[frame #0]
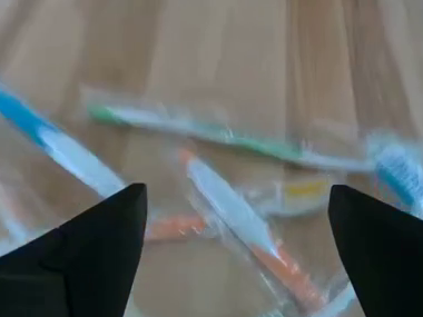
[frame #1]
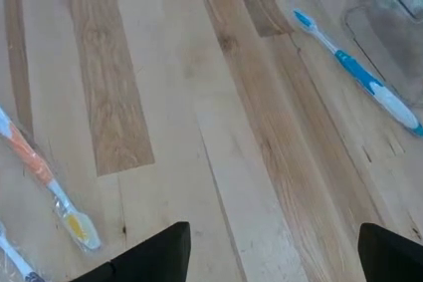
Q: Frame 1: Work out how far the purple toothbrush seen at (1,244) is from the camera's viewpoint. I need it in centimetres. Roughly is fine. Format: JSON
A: {"answer_cm": 22}
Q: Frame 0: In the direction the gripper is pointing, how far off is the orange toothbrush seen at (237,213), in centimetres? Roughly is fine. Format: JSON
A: {"answer_cm": 6}
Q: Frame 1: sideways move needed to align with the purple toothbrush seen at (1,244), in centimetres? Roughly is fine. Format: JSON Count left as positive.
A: {"left_cm": 18}
